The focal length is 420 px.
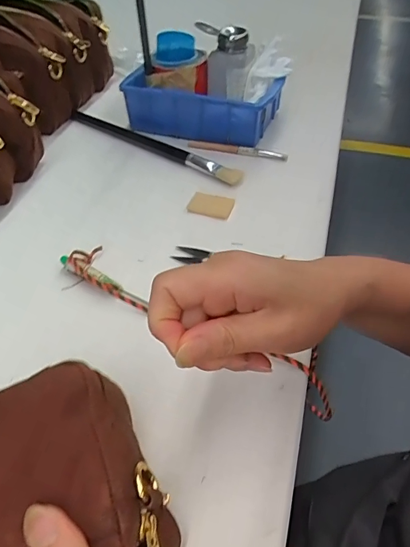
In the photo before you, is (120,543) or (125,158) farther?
(125,158)

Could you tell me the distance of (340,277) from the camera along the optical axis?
0.247 metres

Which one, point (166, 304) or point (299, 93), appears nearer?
point (166, 304)

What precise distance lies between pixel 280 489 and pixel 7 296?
0.407 meters

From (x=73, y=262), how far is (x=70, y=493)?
23.3cm

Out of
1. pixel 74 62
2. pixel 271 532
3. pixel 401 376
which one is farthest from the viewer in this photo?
pixel 74 62

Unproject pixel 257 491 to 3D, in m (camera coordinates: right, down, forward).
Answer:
(0.034, 0.139, 0.273)

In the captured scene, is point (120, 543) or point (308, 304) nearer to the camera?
point (120, 543)

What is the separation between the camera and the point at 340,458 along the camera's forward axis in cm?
50.0

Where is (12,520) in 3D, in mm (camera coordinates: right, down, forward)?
(-86, 111, 191)

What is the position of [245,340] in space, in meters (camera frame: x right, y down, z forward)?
(0.021, 0.035, 0.223)

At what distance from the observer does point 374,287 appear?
261 millimetres

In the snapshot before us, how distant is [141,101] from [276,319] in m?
0.442

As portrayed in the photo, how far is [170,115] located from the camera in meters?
0.558

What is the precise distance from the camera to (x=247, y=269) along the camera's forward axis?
8.46 inches

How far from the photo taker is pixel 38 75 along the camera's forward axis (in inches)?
21.73

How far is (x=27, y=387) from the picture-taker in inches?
8.97

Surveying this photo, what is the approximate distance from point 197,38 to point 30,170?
0.286m

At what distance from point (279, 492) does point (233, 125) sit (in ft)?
1.392

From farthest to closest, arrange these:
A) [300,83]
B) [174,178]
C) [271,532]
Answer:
1. [300,83]
2. [174,178]
3. [271,532]

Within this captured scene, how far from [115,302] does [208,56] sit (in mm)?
383

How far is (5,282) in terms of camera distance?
0.533m

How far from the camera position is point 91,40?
0.644 meters
